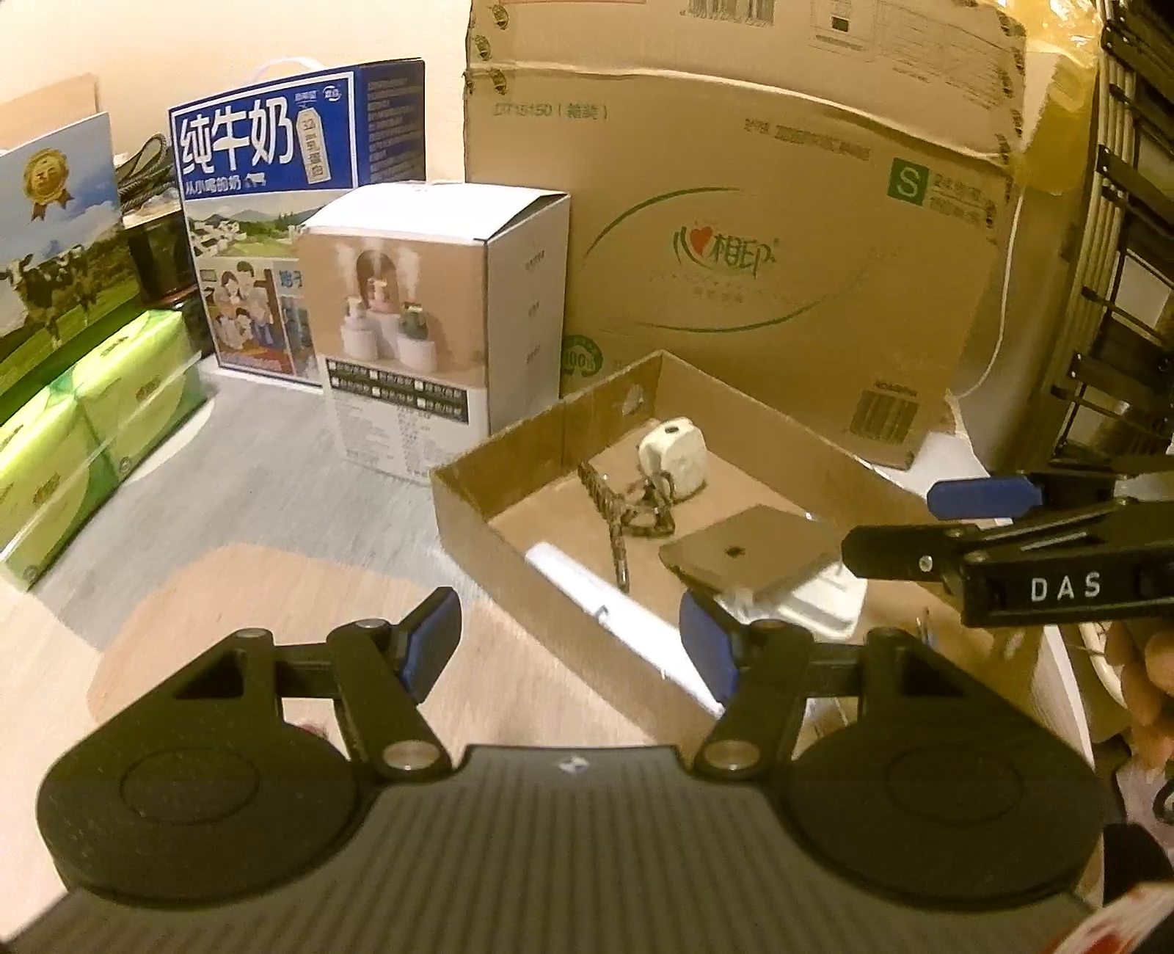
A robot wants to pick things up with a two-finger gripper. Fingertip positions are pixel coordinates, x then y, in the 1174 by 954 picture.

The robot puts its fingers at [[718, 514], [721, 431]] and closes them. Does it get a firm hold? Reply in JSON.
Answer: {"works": false, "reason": "misses"}

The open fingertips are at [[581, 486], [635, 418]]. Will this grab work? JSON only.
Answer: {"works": false, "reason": "misses"}

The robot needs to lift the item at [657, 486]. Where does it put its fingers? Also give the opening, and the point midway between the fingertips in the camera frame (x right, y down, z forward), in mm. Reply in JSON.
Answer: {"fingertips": [[617, 445], [712, 498]], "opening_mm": 78, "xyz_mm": [62, 4, 368]}

